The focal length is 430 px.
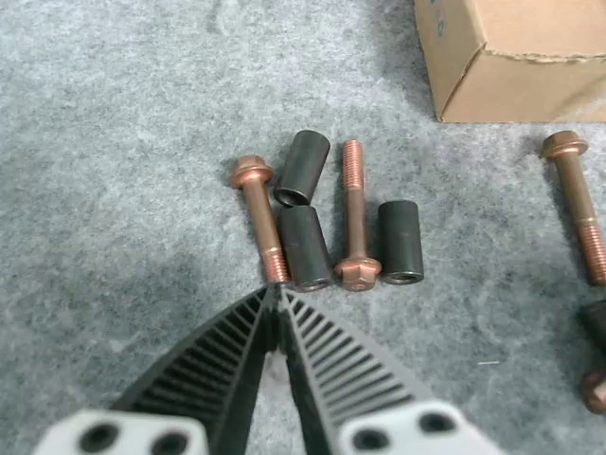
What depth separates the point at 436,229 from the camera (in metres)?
0.198

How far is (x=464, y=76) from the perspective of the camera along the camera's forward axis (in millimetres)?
191

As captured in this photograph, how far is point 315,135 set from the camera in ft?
0.653

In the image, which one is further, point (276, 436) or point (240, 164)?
point (240, 164)

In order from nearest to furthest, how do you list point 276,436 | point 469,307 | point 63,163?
point 276,436 → point 469,307 → point 63,163

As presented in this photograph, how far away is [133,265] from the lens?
0.185m

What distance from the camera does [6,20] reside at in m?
0.239

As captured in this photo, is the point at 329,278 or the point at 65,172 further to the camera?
the point at 65,172

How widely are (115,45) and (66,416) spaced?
0.185 m

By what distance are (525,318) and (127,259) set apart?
0.569ft

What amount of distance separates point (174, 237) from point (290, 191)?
56 millimetres

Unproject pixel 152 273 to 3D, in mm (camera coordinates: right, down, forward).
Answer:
(-65, 20, 184)

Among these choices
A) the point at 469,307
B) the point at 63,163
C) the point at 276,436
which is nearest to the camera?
the point at 276,436

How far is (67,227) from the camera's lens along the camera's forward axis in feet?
0.628

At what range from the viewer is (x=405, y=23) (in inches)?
9.84

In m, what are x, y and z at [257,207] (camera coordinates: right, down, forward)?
(-0.021, -0.009, 0.189)

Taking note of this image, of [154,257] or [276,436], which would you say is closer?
[276,436]

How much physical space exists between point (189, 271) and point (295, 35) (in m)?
0.146

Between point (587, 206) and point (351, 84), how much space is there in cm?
12.8

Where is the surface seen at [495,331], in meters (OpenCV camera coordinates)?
(0.081, 0.044, 0.180)

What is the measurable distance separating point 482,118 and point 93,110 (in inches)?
7.77

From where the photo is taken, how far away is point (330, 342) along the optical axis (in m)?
0.099

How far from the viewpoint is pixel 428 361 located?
17.4 centimetres
